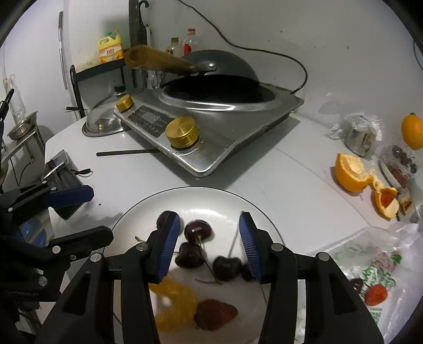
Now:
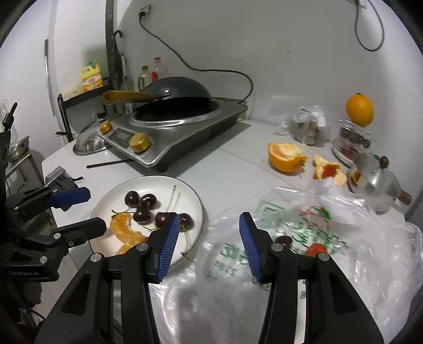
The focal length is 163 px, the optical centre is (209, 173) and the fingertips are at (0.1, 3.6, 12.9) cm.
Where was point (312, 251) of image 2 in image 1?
[372, 291]
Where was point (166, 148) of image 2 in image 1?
[226, 149]
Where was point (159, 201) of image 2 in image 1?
[213, 232]
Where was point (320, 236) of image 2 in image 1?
[378, 274]
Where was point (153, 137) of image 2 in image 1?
[200, 126]
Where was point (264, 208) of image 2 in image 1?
[348, 247]
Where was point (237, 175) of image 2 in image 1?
[303, 191]
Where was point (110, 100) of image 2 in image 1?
[138, 61]
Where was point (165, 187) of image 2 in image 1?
[222, 208]
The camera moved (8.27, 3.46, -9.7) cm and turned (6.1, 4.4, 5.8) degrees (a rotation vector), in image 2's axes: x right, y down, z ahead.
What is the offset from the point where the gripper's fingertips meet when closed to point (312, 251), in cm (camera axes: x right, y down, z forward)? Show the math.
Same point in image 1: (372, 291)
Lens distortion: too large to triangulate
Depth by eye ≈ 16.6 cm
Right of the camera ≈ 13.6 cm
Down from the camera ≈ 10.4 cm
From the fingertips = (right, down, depth) - fingertips = (13.6, 10.4, 16.6) - (0.1, 3.6, 12.9) = (13.5, 6.8, 3.7) cm
Between the fingers? no
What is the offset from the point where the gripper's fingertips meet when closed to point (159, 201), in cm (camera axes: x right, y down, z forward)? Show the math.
Same point in image 1: (213, 232)
Lens distortion: small
With the camera's turn undone = (213, 232) rotated by (-6.1, -4.4, -5.8) degrees = (208, 252)
Parallax in y = 252 - 201 = 51 px
Pixels from centre = 252 - 173 = 79 px
Depth = (focal length * move down - pixels from centre * move ahead) / parallax = (163 * 3.46 - 79 * (-9.7)) / 51 = (563.98 - (-766.3)) / 51 = 1330.28 / 51 = 26.1 cm
Right of the camera ≈ -8.4 cm
Down from the camera ≈ 4.8 cm
From the fingertips = (right, down, depth) - fingertips = (-8.4, 4.8, 26.1) - (0.1, 3.6, 12.9) = (-8.5, 1.2, 13.2) cm
Between the fingers? no
